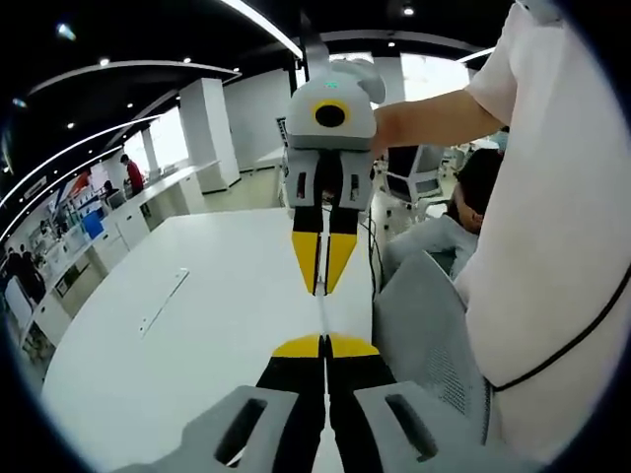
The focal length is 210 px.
Need to know if the white table near (197,325) is further from the camera than pixel (419,89). Answer in JSON.
Answer:
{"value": false}
Do you think pixel (203,246) or pixel (267,124) is closer to the camera? Answer in JSON.
Answer:
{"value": "pixel (203,246)"}
Can you estimate how far the white table near (197,325) is from pixel (203,246), in millimeters? Answer in JSON.
Answer:
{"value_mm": 388}
Which is further off, pixel (400,75) or pixel (276,310)? Answer in JSON.
Answer:
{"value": "pixel (400,75)"}
I'd like to know the distance between pixel (276,310) and pixel (236,375). Answer in millimeters. Answer in JSON.
Answer:
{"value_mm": 179}
